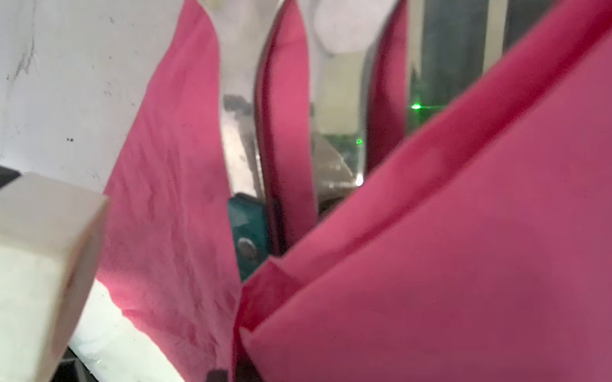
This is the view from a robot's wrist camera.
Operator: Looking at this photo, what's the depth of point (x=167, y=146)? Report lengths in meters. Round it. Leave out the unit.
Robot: 0.11
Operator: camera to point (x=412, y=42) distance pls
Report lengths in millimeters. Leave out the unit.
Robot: 63
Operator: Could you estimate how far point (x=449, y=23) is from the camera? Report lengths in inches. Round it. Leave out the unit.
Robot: 2
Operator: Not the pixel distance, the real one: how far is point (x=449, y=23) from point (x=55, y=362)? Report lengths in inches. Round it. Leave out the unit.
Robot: 3
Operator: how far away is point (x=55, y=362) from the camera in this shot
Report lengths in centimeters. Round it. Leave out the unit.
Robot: 7
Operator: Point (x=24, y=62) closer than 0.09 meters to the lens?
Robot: nope
